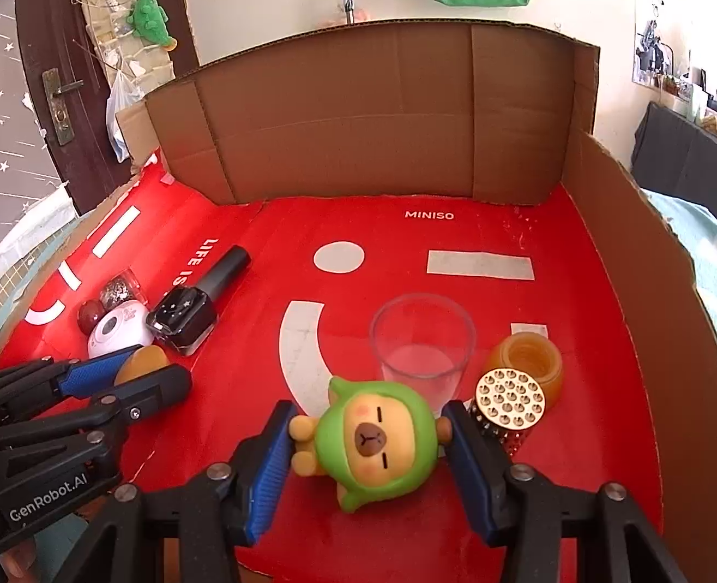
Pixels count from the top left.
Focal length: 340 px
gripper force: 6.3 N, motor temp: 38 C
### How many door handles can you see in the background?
There is one door handle.

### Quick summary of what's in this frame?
Two black and blue grippers are working in a red-floored cardboard box, one holding a small toy animal in a green hood, with a clear cup and other small items around it.

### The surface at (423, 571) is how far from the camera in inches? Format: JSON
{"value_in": 3.2}

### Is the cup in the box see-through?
Yes, the cup is clear.

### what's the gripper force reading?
6.3 N

